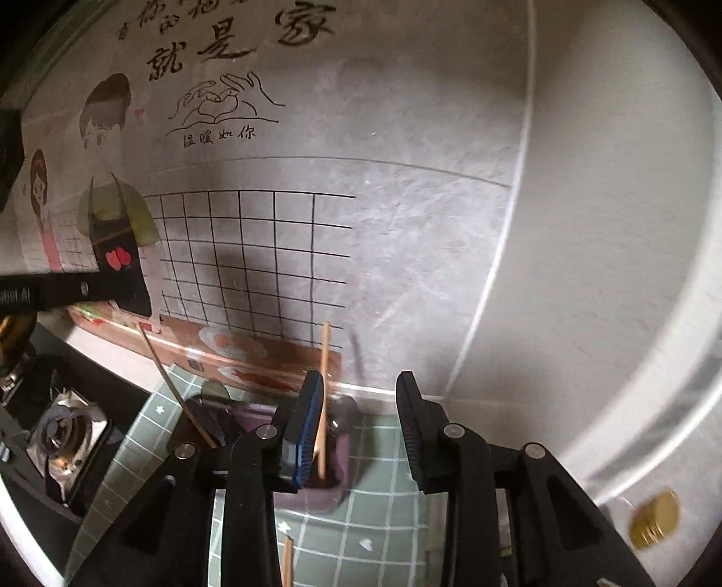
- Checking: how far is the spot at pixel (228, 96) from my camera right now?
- 19.0 centimeters
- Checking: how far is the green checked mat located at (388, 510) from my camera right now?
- 27.2 centimeters
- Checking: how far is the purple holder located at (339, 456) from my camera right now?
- 24.4 centimeters
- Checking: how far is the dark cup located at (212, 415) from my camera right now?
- 26.1 centimeters
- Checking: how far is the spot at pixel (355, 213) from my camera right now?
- 24.8 centimeters
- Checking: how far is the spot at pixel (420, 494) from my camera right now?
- 27.3 centimeters
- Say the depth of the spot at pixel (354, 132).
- 20.5 centimeters
